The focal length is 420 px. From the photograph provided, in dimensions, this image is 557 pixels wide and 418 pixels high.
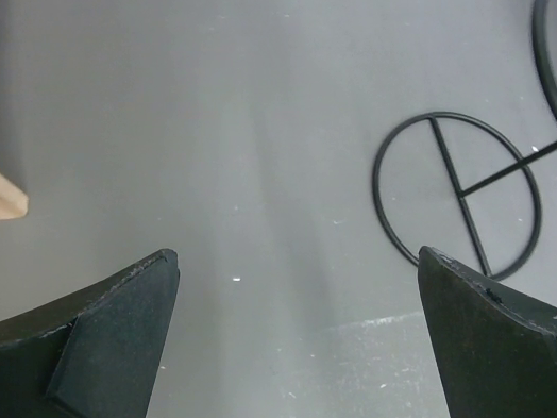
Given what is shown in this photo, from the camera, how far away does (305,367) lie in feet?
0.878

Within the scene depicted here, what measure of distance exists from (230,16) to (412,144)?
0.601 ft

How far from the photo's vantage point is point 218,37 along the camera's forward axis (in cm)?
33.4

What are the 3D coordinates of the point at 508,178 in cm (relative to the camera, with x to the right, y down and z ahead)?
(19.1, -2.6, 33.6)

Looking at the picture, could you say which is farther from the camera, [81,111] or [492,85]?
[492,85]

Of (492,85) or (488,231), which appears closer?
(488,231)

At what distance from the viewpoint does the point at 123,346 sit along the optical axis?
106mm

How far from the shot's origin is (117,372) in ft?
0.337

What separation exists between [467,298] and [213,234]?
0.667ft

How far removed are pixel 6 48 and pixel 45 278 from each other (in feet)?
0.569

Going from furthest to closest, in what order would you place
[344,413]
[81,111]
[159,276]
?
[81,111], [344,413], [159,276]

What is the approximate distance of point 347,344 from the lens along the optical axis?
0.276 meters

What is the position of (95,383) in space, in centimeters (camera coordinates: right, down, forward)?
(-4.0, 3.8, 9.2)

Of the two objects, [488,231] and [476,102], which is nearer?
[488,231]

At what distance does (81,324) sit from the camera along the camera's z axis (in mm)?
86

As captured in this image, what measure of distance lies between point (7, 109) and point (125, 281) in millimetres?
249

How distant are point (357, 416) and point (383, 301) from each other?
76 mm

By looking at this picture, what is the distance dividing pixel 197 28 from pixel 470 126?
0.791ft

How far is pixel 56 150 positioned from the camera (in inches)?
11.28

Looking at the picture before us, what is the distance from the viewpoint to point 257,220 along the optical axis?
292mm

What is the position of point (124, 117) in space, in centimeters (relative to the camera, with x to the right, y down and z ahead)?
(-11.0, -6.6, 30.1)

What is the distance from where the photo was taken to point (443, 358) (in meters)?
0.121

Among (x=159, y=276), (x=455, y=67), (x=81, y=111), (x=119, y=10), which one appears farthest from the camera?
(x=455, y=67)
